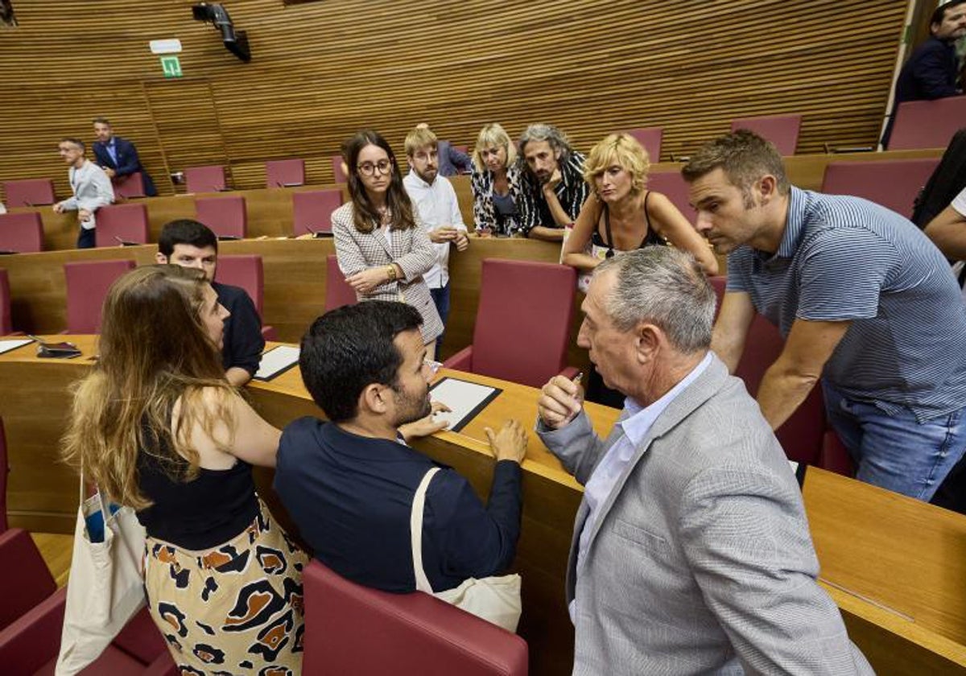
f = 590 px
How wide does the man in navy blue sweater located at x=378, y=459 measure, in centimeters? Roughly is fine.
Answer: ~52 centimeters
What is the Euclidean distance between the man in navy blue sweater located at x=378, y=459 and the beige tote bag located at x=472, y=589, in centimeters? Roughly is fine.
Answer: ~32 centimeters
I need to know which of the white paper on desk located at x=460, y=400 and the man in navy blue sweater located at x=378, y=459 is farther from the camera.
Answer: The white paper on desk
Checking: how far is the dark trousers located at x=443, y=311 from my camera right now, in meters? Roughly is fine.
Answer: ~2.65 meters
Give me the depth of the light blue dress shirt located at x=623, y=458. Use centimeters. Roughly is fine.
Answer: ~102 centimeters
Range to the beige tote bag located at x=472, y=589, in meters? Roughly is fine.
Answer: ~1.11 meters
